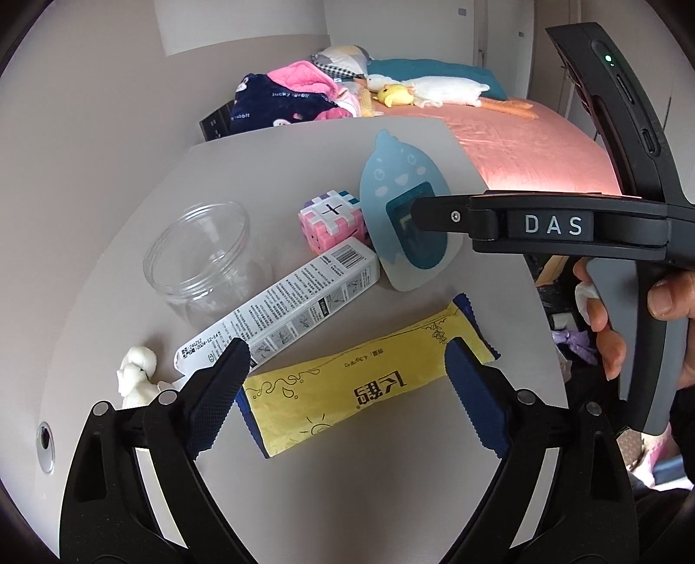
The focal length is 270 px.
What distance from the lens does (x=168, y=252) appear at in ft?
0.502

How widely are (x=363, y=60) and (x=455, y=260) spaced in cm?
199.8

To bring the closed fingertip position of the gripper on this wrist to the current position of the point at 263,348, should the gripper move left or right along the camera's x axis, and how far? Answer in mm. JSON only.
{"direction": "left", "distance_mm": 49}

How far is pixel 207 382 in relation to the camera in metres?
0.074

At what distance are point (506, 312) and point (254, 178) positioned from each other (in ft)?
1.002

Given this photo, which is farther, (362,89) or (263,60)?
(362,89)

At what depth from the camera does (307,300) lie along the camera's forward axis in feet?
0.502

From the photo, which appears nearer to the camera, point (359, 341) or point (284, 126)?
point (359, 341)

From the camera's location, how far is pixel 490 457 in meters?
0.108

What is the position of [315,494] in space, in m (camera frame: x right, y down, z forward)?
(-0.018, 0.115, 0.106)

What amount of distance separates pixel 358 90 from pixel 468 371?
162.9 cm

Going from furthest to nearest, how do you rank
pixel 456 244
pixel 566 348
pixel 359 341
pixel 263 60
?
pixel 263 60 → pixel 566 348 → pixel 456 244 → pixel 359 341

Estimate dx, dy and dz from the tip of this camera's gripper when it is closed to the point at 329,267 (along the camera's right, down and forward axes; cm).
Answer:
(-1.2, -4.1, 3.7)

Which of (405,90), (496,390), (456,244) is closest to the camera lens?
(496,390)

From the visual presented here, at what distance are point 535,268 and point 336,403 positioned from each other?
0.529 metres

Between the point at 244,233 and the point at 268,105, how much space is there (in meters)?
0.513

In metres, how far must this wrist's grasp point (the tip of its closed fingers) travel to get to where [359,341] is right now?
0.033

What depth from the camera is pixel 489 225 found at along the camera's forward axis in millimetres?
79

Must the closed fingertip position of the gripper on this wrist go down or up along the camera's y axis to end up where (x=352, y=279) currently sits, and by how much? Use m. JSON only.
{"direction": "up", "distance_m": 0.033}

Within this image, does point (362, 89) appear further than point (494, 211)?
Yes

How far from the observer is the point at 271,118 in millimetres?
507

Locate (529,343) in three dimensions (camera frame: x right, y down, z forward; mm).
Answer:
(121, 45, 147)

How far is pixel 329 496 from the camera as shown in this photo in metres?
0.105

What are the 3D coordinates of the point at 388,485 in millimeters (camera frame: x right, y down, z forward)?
(20, 109, 107)

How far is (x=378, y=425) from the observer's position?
0.424 ft

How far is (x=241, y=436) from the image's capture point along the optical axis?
128 millimetres

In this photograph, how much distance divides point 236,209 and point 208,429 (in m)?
0.141
